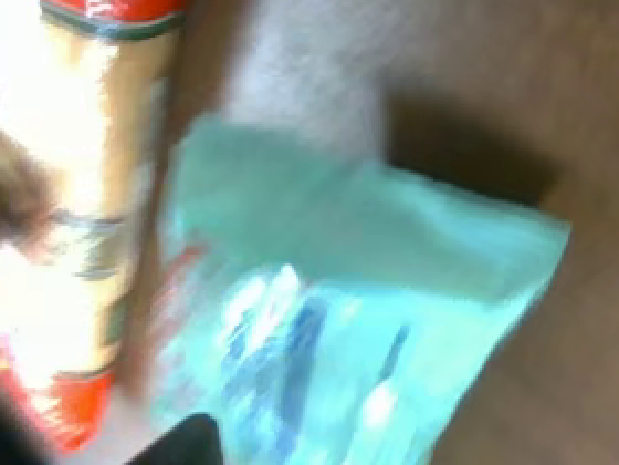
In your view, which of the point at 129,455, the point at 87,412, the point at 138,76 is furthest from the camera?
the point at 129,455

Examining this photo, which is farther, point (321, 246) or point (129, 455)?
point (129, 455)

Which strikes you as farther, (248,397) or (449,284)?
(248,397)

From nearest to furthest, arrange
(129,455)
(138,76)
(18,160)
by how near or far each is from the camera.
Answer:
1. (138,76)
2. (18,160)
3. (129,455)

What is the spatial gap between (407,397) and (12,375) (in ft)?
0.833

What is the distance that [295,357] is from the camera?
0.467 feet

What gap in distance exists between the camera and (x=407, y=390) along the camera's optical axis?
13.6 cm

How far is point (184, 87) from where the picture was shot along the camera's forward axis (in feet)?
0.688

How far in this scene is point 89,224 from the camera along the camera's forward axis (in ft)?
0.773

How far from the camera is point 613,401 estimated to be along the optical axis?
142mm

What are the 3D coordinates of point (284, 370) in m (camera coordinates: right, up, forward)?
(-0.004, -0.027, 0.145)

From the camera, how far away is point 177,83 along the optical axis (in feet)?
0.693

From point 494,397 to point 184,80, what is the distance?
120mm

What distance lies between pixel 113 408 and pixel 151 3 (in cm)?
24.9

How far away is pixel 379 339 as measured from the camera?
0.131 meters

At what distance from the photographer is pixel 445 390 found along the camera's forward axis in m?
0.133

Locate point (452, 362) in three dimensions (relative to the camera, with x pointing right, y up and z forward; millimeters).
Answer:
(26, -23, 128)

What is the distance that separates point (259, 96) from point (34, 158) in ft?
0.248

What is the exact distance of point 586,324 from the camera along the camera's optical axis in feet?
0.454

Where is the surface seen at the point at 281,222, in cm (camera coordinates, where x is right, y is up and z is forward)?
(-0.5, 0.2, 13.7)

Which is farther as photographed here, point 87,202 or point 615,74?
point 87,202

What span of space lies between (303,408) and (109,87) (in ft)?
0.324
